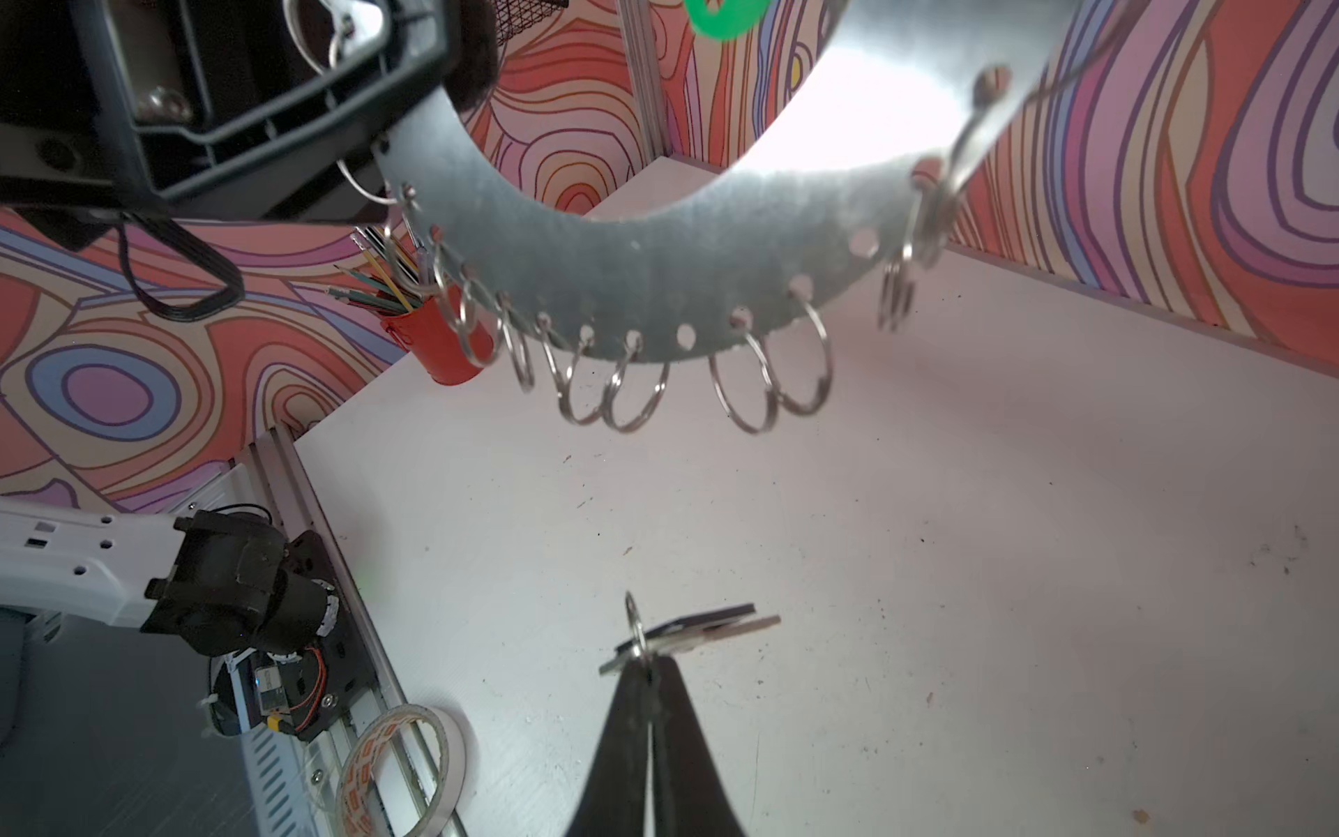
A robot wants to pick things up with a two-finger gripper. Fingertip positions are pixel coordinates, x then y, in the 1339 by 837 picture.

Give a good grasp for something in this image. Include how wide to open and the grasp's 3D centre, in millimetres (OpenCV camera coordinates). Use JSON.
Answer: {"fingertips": [[783, 380], [785, 450]], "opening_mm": 81, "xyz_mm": [142, -3, 469]}

